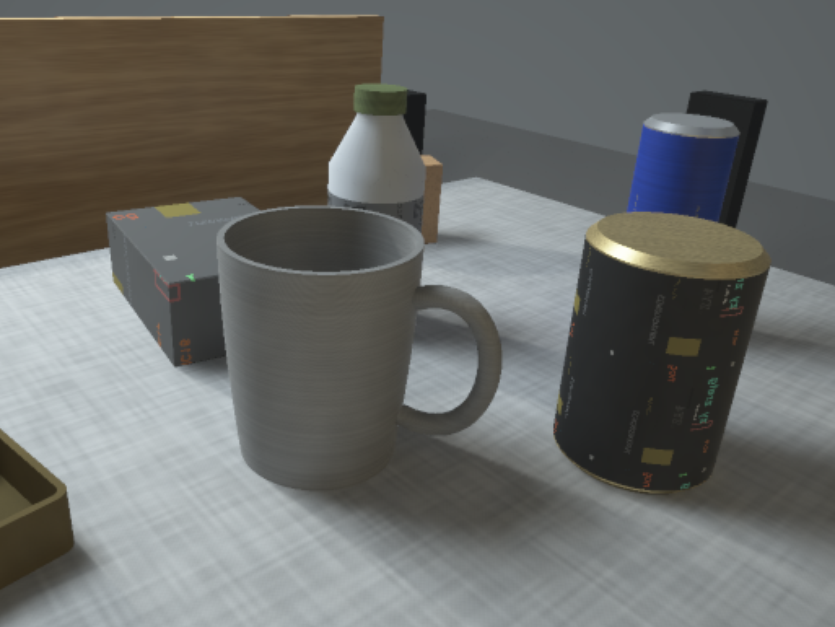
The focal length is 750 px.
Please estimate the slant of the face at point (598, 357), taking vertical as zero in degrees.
0 degrees
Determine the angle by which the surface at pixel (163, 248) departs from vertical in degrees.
90 degrees
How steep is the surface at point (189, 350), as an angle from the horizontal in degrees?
90 degrees
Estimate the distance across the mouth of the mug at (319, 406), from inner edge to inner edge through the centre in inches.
3.2 inches
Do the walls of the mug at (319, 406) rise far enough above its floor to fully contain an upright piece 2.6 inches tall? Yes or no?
yes
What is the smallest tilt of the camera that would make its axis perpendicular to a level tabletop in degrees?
65 degrees
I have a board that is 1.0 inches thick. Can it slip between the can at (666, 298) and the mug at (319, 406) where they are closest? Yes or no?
yes
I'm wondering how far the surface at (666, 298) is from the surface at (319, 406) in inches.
5.6 inches
